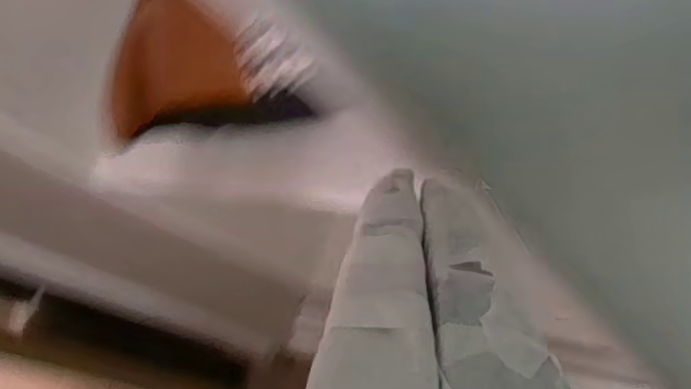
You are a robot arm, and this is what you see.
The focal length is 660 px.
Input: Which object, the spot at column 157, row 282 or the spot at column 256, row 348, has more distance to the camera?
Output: the spot at column 256, row 348
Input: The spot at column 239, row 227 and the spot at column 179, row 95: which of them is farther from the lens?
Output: the spot at column 239, row 227
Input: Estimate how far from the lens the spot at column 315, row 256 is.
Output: 1075 mm
